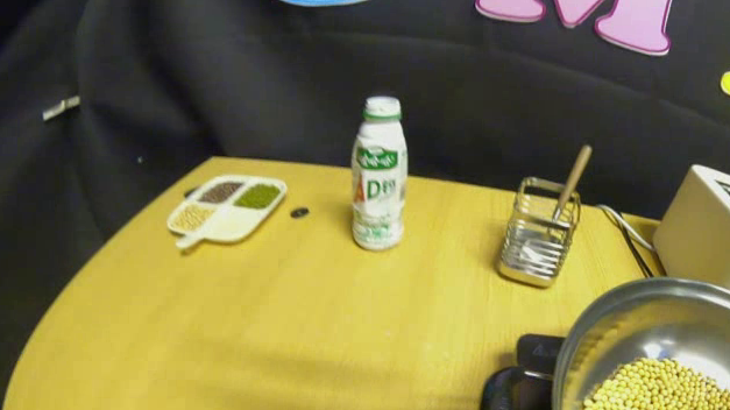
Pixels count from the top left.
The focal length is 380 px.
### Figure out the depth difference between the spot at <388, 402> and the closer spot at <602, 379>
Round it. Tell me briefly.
Something like 7 centimeters.

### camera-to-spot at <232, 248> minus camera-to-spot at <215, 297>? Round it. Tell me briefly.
The gap is 8 centimeters.

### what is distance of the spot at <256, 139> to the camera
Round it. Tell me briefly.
Approximately 73 centimeters.

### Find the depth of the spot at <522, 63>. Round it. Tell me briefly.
58 centimeters or so.

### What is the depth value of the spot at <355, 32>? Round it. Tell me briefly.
About 61 centimeters from the camera.

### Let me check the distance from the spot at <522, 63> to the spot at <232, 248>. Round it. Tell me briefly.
Around 57 centimeters.

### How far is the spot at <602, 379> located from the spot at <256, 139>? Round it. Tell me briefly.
approx 73 centimeters

